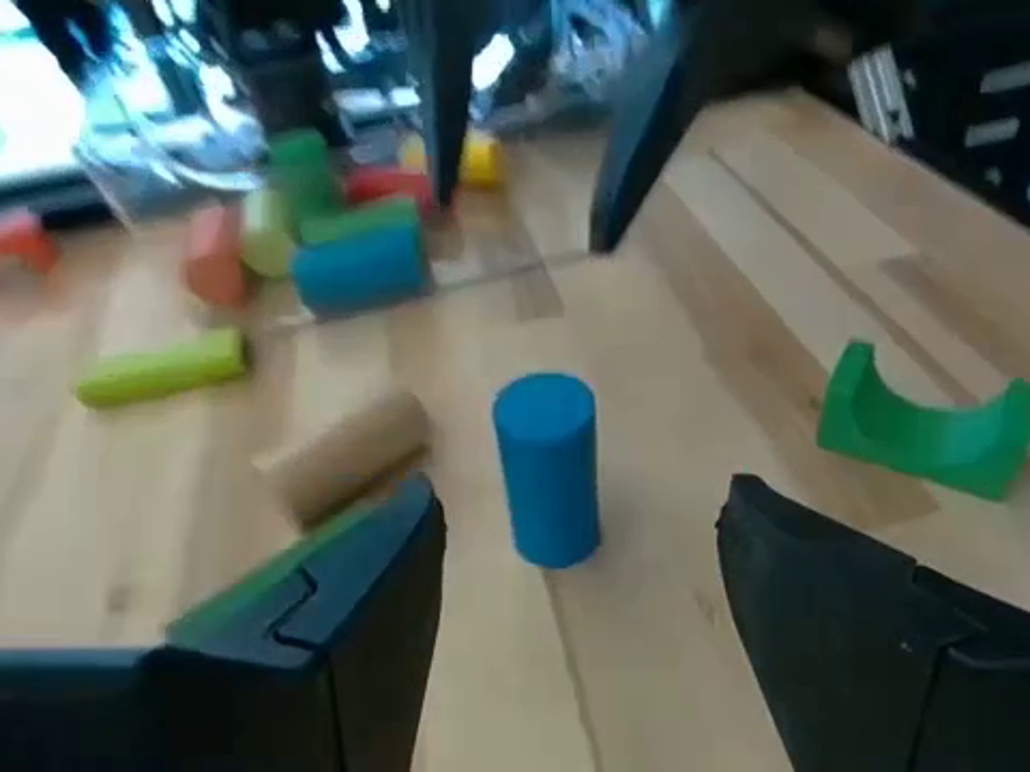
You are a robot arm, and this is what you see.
The breadth of the upright blue cylinder at x=543, y=466 is about 1.1 inches.
The estimated depth of the tan cylinder at x=344, y=449 from the camera is 9.8 inches.
Of the two, the green arch and the upright blue cylinder at x=543, y=466, the one nearest the camera is the upright blue cylinder.
